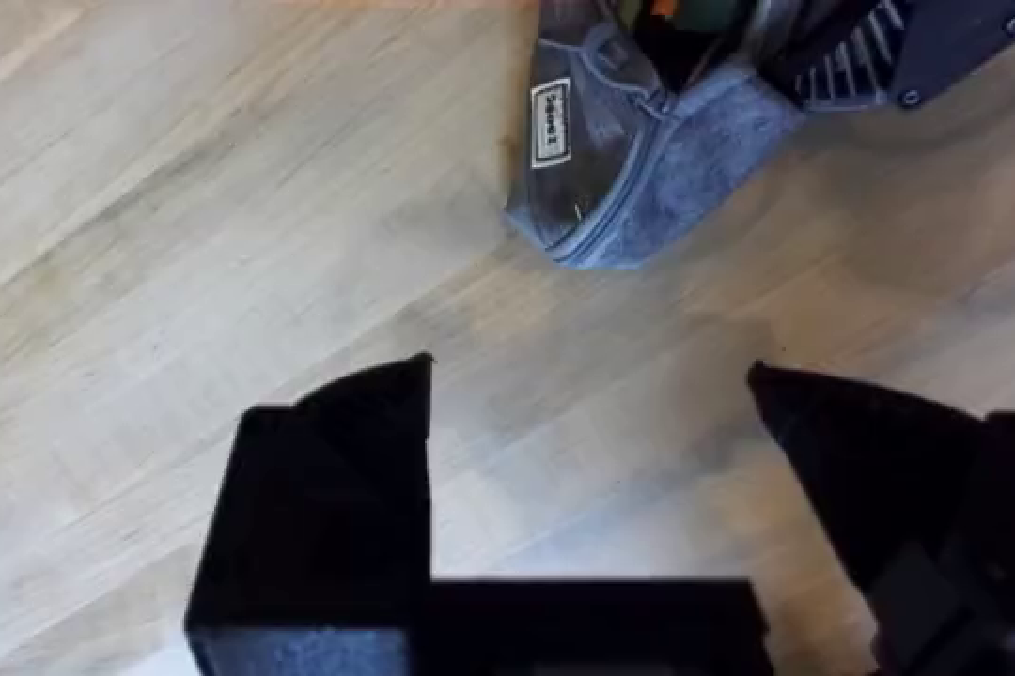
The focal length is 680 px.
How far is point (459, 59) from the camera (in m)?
0.35
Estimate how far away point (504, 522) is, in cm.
37.1
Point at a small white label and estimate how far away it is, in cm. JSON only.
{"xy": [549, 124], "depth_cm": 30.8}
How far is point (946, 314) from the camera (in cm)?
33.2
